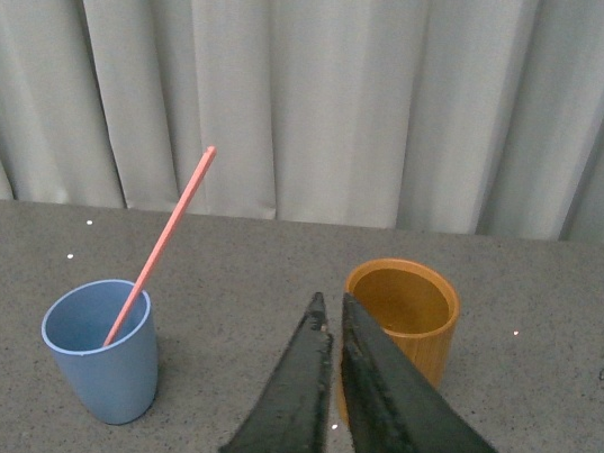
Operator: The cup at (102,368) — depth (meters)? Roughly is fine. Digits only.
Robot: 0.32
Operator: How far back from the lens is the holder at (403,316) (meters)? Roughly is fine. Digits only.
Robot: 0.37
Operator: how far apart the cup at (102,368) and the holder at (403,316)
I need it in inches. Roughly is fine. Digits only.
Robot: 9
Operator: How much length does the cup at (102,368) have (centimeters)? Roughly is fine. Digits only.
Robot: 12
